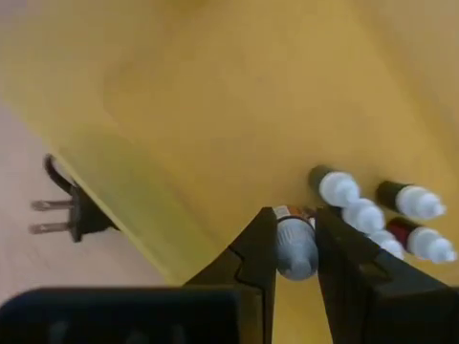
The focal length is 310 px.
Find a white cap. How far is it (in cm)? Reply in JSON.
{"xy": [361, 214], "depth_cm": 16.0}
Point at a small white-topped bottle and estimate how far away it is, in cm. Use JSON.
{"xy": [408, 199], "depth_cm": 17.2}
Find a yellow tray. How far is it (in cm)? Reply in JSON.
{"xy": [189, 98], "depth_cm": 17.7}
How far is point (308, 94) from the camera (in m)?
0.186
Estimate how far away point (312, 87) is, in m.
0.186
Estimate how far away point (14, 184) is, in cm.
16.8
